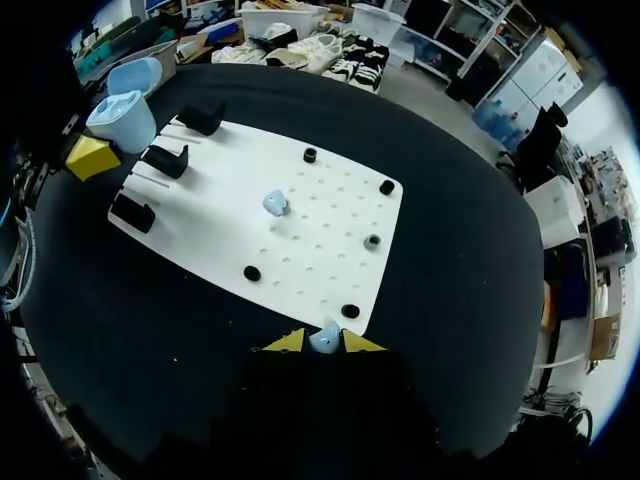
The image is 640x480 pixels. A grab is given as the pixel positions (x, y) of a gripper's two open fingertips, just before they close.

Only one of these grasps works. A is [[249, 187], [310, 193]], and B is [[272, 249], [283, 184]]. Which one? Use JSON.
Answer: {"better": "B", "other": "slips"}

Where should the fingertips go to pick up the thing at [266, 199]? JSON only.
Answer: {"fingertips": [[253, 211], [297, 217]]}

